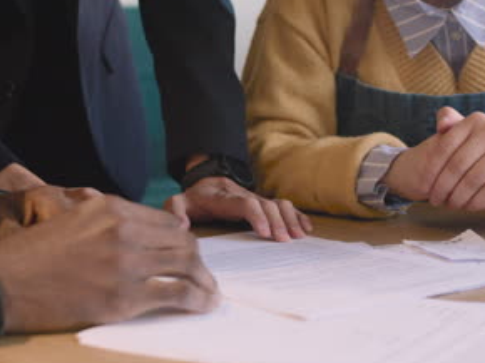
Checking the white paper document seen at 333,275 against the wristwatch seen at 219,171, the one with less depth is the white paper document.
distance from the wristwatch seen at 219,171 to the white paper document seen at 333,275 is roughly 12.9 inches
